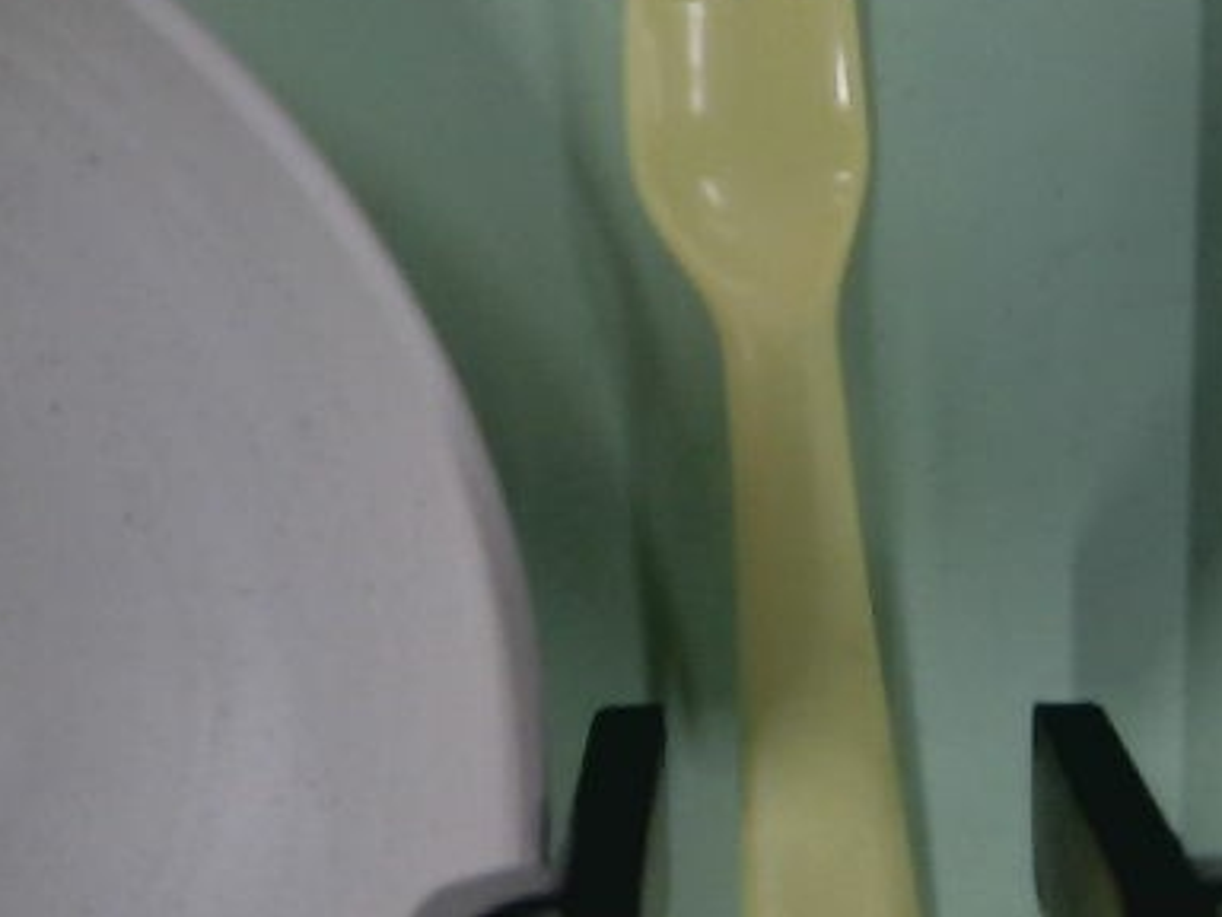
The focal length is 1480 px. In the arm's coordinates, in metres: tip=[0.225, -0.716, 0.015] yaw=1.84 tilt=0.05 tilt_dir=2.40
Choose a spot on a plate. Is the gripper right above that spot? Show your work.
Plate: at (128, 647)
Spot straight below the gripper: (841, 769)
Error right in the image ~ -0.078 m
Error up in the image ~ 0.016 m
Image right, in the arm's axes = (cos(yaw), sin(yaw)) = (cos(1.84), sin(1.84)) = (-0.266, 0.964)
Image up, in the arm's axes = (-sin(yaw), cos(yaw)) = (-0.964, -0.266)
Move = error right * image right + error up * image up = -0.078 * (-0.266, 0.964) + 0.016 * (-0.964, -0.266) = (0.005, -0.079) m
New position = tip + move = (0.225, -0.716) + (0.005, -0.079) = (0.230, -0.795) m
Distance to move = sqrt(0.005**2 + (-0.079)**2) = 0.079 m
Lined up (within 0.02 m)? 0.079 >= 0.02, so no
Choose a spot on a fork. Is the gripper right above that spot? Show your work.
Fork: at (749, 138)
Spot straight below the gripper: (841, 769)
Error right in the image ~ -0.008 m
Error up in the image ~ 0.071 m
Image right, in the arm's axes = (cos(yaw), sin(yaw)) = (cos(1.84), sin(1.84)) = (-0.266, 0.964)
Image up, in the arm's axes = (-sin(yaw), cos(yaw)) = (-0.964, -0.266)
Move = error right * image right + error up * image up = -0.008 * (-0.266, 0.964) + 0.071 * (-0.964, -0.266) = (-0.066, -0.027) m
New position = tip + move = (0.225, -0.716) + (-0.066, -0.027) = (0.159, -0.743) m
Distance to move = sqrt((-0.066)**2 + (-0.027)**2) = 0.071 m
Lined up (within 0.02 m)? 0.071 >= 0.02, so no
